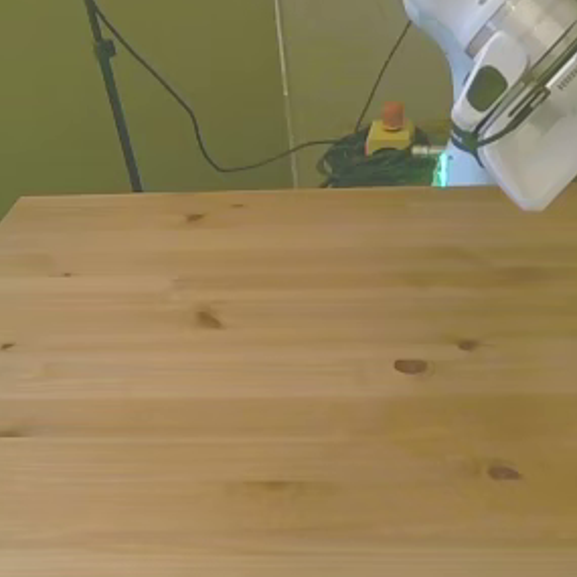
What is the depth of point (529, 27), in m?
0.566
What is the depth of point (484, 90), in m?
0.581
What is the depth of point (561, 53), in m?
0.580
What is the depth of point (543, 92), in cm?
59.4
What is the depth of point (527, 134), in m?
0.599
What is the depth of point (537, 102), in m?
0.594
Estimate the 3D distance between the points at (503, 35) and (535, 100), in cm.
5.4
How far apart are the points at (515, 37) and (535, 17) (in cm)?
1.9
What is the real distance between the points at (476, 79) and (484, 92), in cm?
1.1
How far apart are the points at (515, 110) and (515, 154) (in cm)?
3.3
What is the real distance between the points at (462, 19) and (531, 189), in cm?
13.4
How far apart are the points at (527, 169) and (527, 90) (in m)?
0.058
